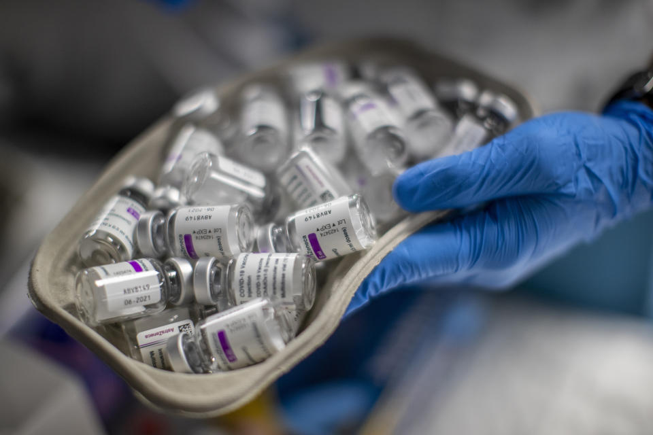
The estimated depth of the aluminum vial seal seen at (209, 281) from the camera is 0.228 meters.
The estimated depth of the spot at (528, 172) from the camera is 0.254 meters.
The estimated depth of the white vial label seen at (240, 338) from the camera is 0.210 meters.
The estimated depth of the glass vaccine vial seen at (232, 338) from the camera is 0.211 meters.
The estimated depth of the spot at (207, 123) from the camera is 0.311 meters.
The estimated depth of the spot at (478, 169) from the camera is 0.249 meters.
